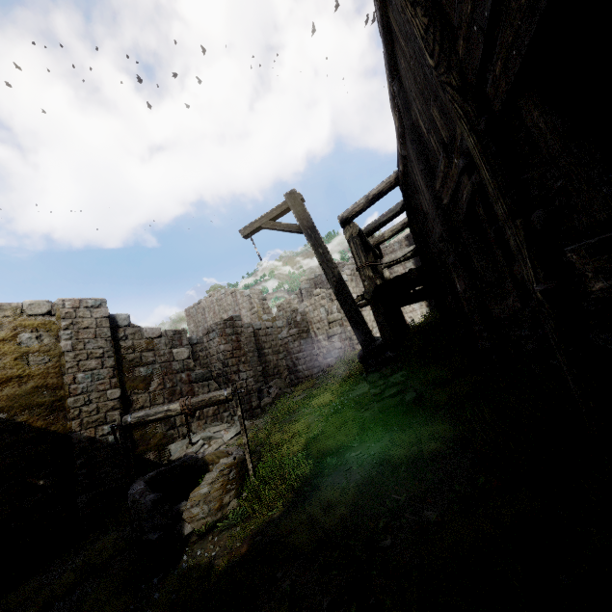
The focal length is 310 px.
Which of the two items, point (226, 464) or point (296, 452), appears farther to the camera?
point (296, 452)

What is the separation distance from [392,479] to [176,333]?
1601 centimetres

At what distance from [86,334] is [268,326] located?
44.7 feet

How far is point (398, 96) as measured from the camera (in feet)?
16.5

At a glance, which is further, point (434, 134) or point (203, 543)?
point (203, 543)

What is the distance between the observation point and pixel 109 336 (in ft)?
33.0

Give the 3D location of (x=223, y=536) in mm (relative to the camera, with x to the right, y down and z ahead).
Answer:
(-1124, 3125, 4181)

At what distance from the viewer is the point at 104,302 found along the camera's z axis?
10293 mm

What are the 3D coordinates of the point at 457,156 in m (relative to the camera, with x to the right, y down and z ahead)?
(1.61, -1.59, 3.27)

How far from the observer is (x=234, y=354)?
44.0 ft

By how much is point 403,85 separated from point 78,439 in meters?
11.4

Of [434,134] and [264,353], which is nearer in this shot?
[434,134]

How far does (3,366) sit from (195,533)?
25.1 ft

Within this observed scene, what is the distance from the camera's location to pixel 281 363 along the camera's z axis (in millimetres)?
22449

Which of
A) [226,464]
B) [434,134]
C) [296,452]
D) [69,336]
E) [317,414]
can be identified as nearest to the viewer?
[434,134]

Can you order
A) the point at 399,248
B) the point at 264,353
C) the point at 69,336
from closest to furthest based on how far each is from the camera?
the point at 69,336, the point at 264,353, the point at 399,248

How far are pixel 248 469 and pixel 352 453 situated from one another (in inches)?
88.2

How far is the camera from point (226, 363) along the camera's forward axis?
510 inches

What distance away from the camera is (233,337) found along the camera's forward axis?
13652 mm

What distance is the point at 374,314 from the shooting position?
9.86 meters

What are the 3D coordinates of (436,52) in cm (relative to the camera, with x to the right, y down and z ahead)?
(107, -209, 254)

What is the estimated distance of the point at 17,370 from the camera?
846 centimetres

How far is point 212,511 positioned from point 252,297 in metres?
23.8
